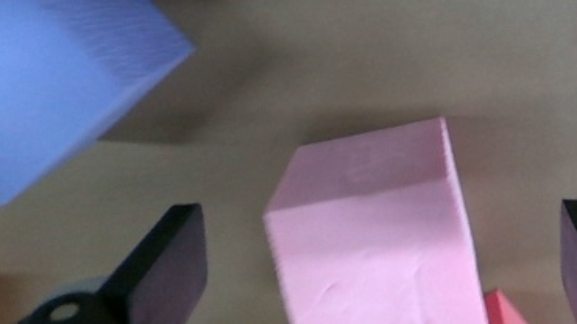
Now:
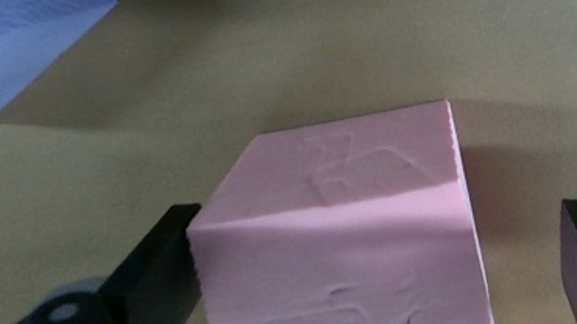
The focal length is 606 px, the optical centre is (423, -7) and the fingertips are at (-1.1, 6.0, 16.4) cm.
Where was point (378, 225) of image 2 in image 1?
[394, 210]
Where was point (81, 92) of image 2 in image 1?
[168, 116]
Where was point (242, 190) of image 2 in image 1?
[300, 187]
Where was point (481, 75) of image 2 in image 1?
[466, 97]
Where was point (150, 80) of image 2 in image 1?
[220, 105]
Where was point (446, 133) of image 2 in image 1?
[441, 143]
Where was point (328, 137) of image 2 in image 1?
[354, 147]
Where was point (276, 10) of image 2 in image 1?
[311, 49]
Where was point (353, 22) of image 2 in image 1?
[370, 59]
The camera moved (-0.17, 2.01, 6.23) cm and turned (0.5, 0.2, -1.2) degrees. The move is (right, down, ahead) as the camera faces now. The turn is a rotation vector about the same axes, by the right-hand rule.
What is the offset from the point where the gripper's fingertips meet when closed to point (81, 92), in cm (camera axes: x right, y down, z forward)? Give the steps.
Same point in image 1: (168, 116)
Lens distortion: small
Corrected for the turn = (168, 116) rotated by (-0.5, -0.2, 1.2) degrees = (162, 116)
Shift in x = 162 - 81 = 81 px
Pixels from centre = 162 - 423 = -261 px
Depth = (focal length * move right - pixels from centre * move ahead) / shift = (606 * (-0.17) - (-261) * 6.23) / 81 = (-103.02 - (-1626.03)) / 81 = 1523.01 / 81 = 18.8 cm
Right of the camera = (x - centre x) * depth / focal length = (81 - 423) * 18.8 / 606 = -10.6 cm
Down from the camera = (y - centre y) * depth / focal length = (92 - (-7)) * 18.8 / 606 = 3.1 cm
From the fingertips = (right, down, depth) - fingertips = (-10.6, 3.1, 18.8) - (-1.1, 6.0, 16.4) = (-9.5, -2.9, 2.4) cm
Between the fingers? no
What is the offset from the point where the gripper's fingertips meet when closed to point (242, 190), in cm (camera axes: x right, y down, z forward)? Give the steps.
Same point in image 1: (300, 187)
Lens distortion: small
Corrected for the turn = (300, 187) rotated by (-0.5, -0.2, 1.2) degrees = (293, 190)
Shift in x = 293 - 242 = 51 px
Pixels from centre = 293 - 423 = -130 px
Depth = (focal length * move right - pixels from centre * move ahead) / shift = (606 * (-0.17) - (-130) * 6.23) / 51 = (-103.02 - (-809.9)) / 51 = 706.88 / 51 = 13.9 cm
Right of the camera = (x - centre x) * depth / focal length = (242 - 423) * 13.9 / 606 = -4.2 cm
Down from the camera = (y - centre y) * depth / focal length = (190 - (-7)) * 13.9 / 606 = 4.5 cm
From the fingertips = (right, down, depth) - fingertips = (-4.2, 4.5, 13.9) - (-1.1, 6.0, 16.4) = (-3.1, -1.5, -2.5) cm
Between the fingers? maybe
